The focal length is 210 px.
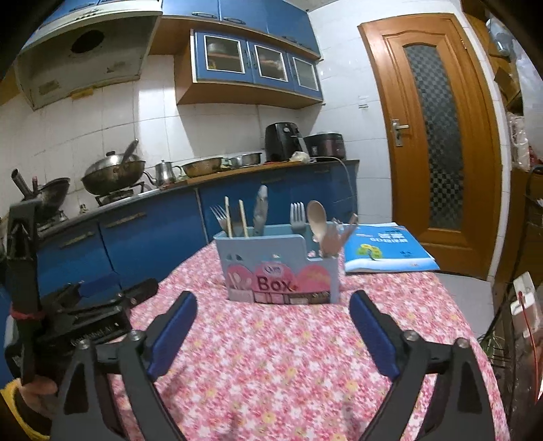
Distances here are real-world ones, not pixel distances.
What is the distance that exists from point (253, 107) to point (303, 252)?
1.491 metres

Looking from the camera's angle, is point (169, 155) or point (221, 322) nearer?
point (221, 322)

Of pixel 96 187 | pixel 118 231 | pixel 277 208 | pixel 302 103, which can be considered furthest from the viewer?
pixel 302 103

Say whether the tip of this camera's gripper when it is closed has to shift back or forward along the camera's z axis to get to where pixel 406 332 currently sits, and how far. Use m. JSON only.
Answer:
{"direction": "back", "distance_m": 0.063}

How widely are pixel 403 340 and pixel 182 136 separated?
135.5cm

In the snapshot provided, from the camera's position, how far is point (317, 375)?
18.1cm

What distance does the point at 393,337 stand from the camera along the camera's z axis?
66mm

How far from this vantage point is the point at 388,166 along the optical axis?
129.7cm

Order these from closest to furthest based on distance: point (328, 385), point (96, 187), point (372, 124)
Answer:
1. point (328, 385)
2. point (96, 187)
3. point (372, 124)

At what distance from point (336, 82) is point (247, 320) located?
1.792 m

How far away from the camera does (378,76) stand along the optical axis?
96.8cm

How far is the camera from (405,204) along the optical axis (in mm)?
1189

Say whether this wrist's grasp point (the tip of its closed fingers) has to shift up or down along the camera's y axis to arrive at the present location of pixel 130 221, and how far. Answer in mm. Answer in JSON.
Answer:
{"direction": "up", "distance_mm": 85}

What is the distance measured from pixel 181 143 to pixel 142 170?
437 millimetres

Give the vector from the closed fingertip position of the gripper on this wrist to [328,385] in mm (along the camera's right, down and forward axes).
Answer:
(56, 116, 37)

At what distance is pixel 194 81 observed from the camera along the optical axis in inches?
31.07

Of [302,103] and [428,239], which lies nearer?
[428,239]

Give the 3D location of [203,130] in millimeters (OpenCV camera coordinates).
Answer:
(-442, -682, 1171)

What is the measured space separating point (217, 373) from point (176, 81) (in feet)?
4.753

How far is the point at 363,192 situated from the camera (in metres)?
1.514

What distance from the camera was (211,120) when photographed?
1193mm

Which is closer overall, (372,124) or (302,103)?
(372,124)

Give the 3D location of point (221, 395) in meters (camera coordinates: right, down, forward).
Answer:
(-0.053, 0.169, 0.169)

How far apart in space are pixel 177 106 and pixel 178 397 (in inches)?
54.88

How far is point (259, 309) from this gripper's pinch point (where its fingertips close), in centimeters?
19.7

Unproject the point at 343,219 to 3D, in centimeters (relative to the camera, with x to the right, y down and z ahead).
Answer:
(52.1, -11.6, 145.0)

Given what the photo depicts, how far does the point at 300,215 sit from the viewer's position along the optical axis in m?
0.343
